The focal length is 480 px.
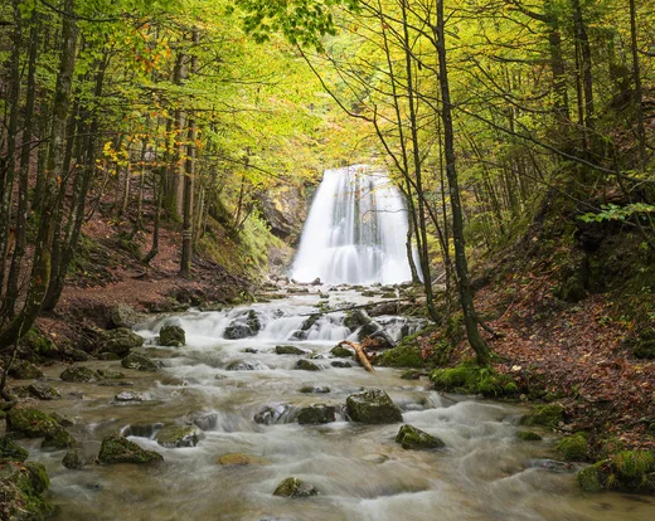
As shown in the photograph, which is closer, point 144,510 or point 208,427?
point 144,510

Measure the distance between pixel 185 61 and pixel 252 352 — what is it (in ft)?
29.2

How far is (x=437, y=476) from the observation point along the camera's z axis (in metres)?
5.14

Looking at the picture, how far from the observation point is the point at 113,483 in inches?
183

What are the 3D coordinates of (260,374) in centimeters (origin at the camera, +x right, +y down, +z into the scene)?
(-128, 218, 930)

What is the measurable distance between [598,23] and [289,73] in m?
6.25

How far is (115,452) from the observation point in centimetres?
515

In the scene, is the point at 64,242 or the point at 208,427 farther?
the point at 64,242

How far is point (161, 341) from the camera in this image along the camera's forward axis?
11213mm

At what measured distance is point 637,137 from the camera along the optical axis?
682cm

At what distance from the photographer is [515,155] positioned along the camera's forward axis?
1168 cm

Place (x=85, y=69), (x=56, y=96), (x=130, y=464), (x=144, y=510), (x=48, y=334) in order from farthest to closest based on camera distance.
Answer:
(x=48, y=334) > (x=85, y=69) > (x=56, y=96) > (x=130, y=464) > (x=144, y=510)

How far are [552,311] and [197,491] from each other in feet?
20.8

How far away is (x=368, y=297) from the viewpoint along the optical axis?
1885cm

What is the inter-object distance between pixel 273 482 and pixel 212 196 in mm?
20801

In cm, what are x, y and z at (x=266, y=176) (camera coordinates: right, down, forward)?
(-215, -296, 1717)

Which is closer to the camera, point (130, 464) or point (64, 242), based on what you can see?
point (130, 464)

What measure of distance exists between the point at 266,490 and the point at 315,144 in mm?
17287

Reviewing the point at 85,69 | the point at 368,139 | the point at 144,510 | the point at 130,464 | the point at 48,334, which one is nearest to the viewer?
the point at 144,510

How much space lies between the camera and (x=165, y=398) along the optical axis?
24.4ft

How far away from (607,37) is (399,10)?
4.20m

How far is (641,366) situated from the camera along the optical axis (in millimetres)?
5791

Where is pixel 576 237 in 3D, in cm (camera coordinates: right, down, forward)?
(452, -42, 871)
